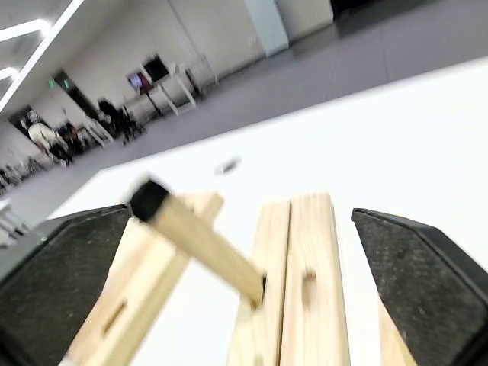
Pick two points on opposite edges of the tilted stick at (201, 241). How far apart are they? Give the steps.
Actual size ≈ 2.1 cm
Opposite edges: (191, 255), (212, 228)
Size in pixels = √((212 - 191)² + (255 - 228)²) = 34 px
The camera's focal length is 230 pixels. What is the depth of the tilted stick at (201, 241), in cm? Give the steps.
Depth = focal length × actual size / size in pixels = 230 × 2.1 / 34 = 14.2 cm
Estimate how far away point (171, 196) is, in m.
0.128
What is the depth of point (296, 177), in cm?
29.8
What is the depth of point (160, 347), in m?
0.209
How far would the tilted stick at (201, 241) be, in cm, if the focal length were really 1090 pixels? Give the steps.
Depth = focal length × actual size / size in pixels = 1090 × 2.1 / 34 = 67.3 cm
